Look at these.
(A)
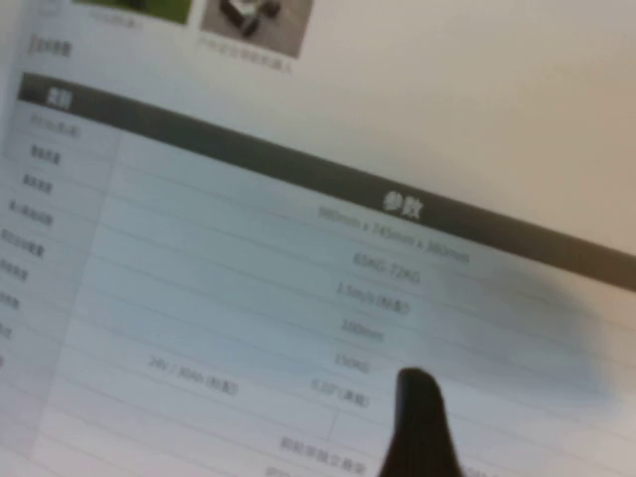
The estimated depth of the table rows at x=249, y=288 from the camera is 15.0cm.
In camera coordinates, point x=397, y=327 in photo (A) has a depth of 14.3cm.
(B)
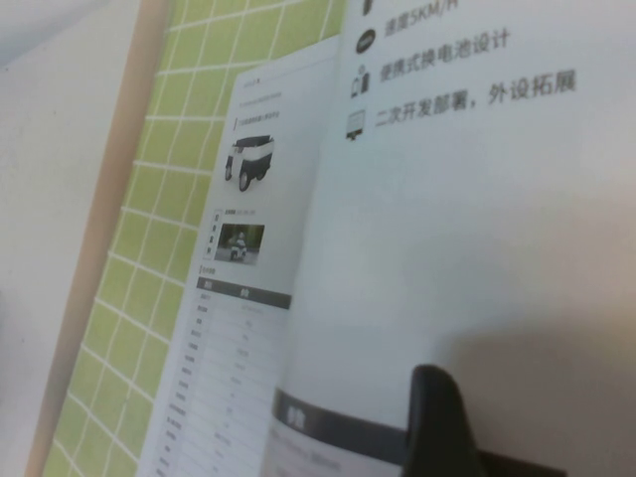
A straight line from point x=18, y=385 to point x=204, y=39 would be 36.2cm long.
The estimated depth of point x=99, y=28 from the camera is 58.4cm.
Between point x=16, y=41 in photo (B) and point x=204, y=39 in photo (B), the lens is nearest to point x=204, y=39 in photo (B).
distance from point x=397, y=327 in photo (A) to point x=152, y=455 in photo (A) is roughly 7.2cm
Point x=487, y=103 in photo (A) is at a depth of 13.7cm.
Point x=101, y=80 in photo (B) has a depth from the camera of 55.8cm.
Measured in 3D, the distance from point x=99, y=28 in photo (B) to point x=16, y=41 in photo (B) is 21.3cm.
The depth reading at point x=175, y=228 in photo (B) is 40.4cm.
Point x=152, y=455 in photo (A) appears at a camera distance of 15.6cm.
